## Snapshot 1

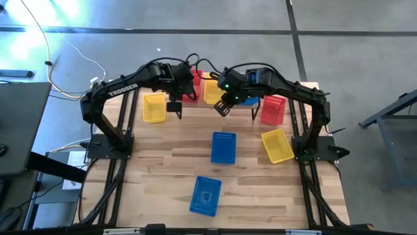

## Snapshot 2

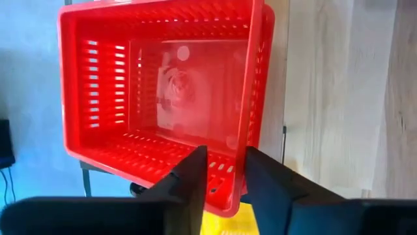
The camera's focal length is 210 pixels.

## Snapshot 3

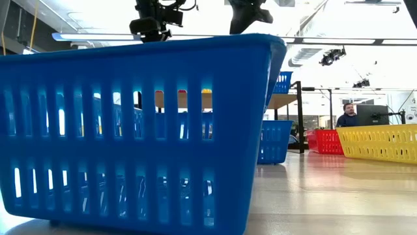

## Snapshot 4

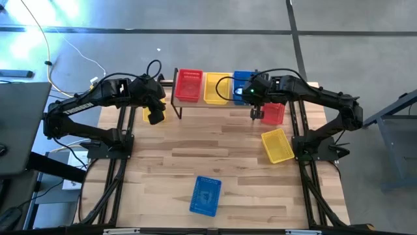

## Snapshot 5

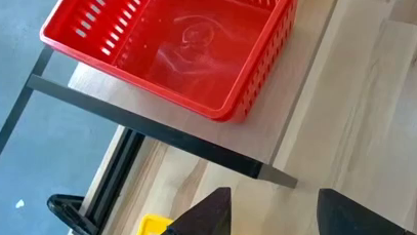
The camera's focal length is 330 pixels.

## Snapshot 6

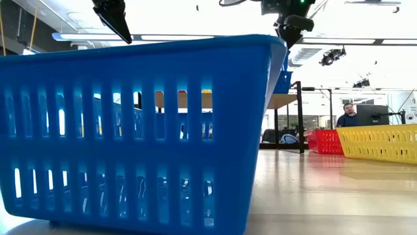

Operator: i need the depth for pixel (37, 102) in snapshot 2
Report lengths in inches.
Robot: 71
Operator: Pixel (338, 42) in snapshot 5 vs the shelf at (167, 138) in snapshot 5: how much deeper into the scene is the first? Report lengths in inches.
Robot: 7
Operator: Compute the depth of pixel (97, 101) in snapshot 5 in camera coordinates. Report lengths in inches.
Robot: 10
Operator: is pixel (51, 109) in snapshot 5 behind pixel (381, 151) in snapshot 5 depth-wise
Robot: Yes
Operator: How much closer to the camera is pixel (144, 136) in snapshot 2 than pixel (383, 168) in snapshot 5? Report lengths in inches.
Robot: 5
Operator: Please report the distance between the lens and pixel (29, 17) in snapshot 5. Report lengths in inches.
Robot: 77
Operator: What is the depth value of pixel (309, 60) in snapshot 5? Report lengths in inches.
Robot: 10
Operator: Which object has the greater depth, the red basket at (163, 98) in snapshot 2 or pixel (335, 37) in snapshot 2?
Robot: pixel (335, 37) in snapshot 2
